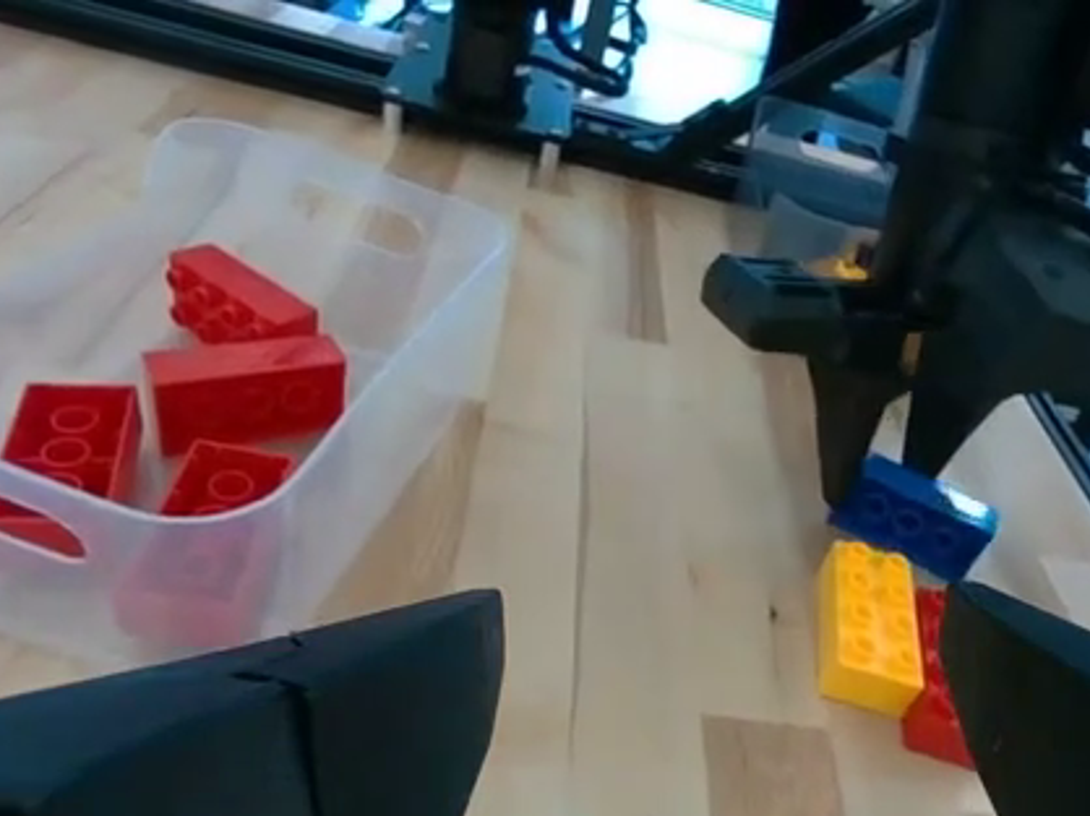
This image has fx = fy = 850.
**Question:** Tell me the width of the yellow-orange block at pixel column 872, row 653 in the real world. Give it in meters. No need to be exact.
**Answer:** Approx. 0.04 m

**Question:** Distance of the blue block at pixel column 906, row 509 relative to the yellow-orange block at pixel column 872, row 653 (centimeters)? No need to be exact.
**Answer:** Approx. 9 cm

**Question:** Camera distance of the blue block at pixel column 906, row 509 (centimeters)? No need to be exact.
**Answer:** Approx. 36 cm

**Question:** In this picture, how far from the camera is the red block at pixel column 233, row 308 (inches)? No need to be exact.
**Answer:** Approx. 13 in

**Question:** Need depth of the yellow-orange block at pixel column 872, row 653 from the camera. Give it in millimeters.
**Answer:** Approx. 297 mm

